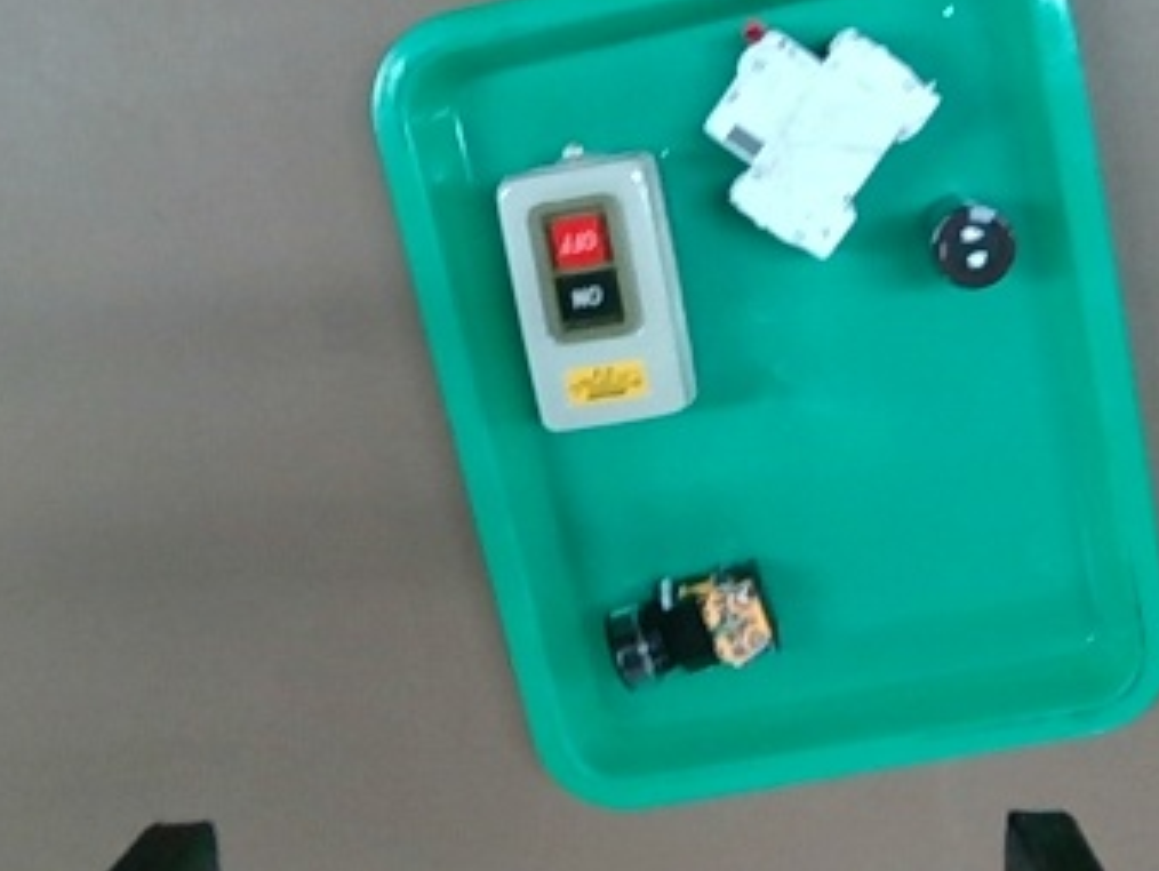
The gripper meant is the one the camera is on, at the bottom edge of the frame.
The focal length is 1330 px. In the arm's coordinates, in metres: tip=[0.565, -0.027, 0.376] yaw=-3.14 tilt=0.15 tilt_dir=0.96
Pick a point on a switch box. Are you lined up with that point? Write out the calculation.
Switch box: pixel (598, 293)
Spot straight below the gripper: (760, 296)
Gap right in the picture ≈ -0.057 m
Gap up in the picture ≈ 0.011 m
Picture right, in the arm's axes = (cos(yaw), sin(yaw)) = (cos(-3.14), sin(-3.14)) = (-1.000, -0.002)
Picture up, in the arm's axes = (-sin(yaw), cos(yaw)) = (0.002, -1.000)
Move = gap right × picture right + gap up × picture up = -0.057 × (-1.000, -0.002) + 0.011 × (0.002, -1.000) = (0.057, -0.011) m
Target = tip + move = (0.565, -0.027) + (0.057, -0.011) = (0.622, -0.038) m
Length of the move = √(0.057² + (-0.011)²) = 0.058 m
Lined up (within 0.02 m)? 0.058 ≥ 0.02, so no
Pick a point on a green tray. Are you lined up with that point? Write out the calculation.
Green tray: pixel (1102, 358)
Spot straight below the gripper: (760, 296)
Gap right in the picture ≈ 0.131 m
Gap up in the picture ≈ -0.019 m
Picture right, in the arm's axes = (cos(yaw), sin(yaw)) = (cos(-3.14), sin(-3.14)) = (-1.000, -0.002)
Picture up, in the arm's axes = (-sin(yaw), cos(yaw)) = (0.002, -1.000)
Move = gap right × picture right + gap up × picture up = 0.131 × (-1.000, -0.002) + (-0.019) × (0.002, -1.000) = (-0.131, 0.019) m
Target = tip + move = (0.565, -0.027) + (-0.131, 0.019) = (0.434, -0.008) m
Length of the move = √((-0.131)² + 0.019²) = 0.132 m
Lined up (within 0.02 m)? 0.132 ≥ 0.02, so no
